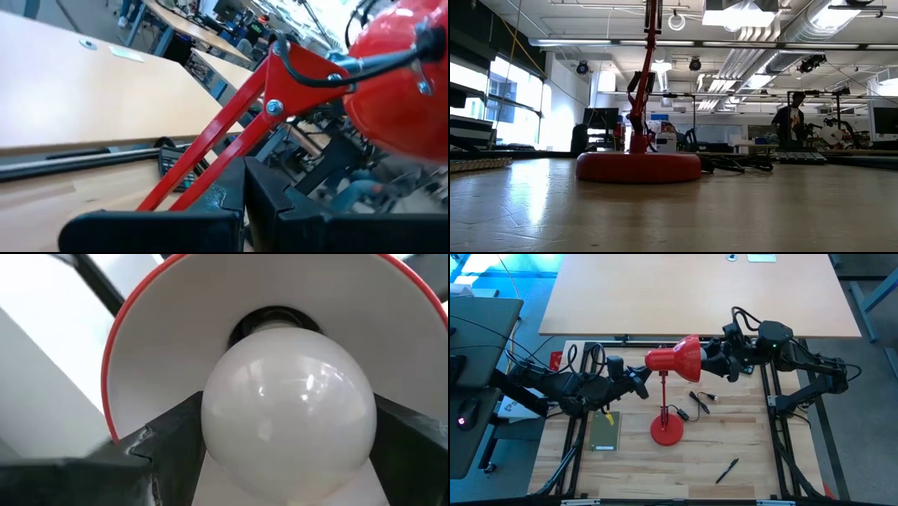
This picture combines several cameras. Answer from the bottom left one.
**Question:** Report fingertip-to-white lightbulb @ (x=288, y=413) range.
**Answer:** 30 mm in a straight line.

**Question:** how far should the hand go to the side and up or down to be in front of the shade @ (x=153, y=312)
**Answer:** Correction is 54 mm to the left and 33 mm up.

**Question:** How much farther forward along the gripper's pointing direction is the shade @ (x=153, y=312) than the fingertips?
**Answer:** Roughly 14 mm ahead of the tips.

